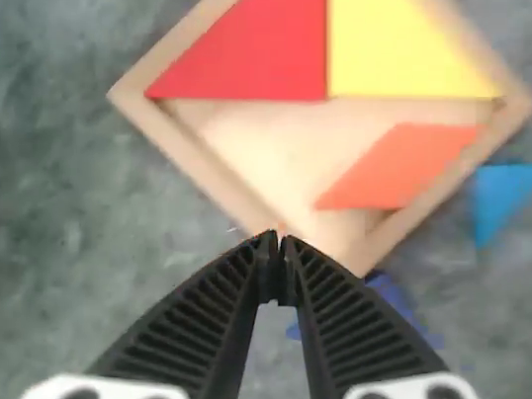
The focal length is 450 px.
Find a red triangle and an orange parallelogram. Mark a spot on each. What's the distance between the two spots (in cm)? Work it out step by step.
Red triangle: at (256, 42), depth: about 17.4 cm
Orange parallelogram: at (400, 166), depth: about 18.5 cm
Difference in the image plane: about 7.5 cm
Depth difference = 18.5 - 17.4 = 1.1 cm
Straight-line distance = sqrt(difference in the image plane^2 + depth difference^2) = sqrt(7.5^2 + 1.1^2) = 7.6 cm
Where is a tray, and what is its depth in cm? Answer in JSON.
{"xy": [199, 155], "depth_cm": 17.8}
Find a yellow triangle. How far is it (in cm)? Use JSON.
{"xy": [390, 38], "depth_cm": 17.8}
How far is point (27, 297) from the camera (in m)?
0.188
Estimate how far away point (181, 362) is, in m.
0.081
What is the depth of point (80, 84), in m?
0.180
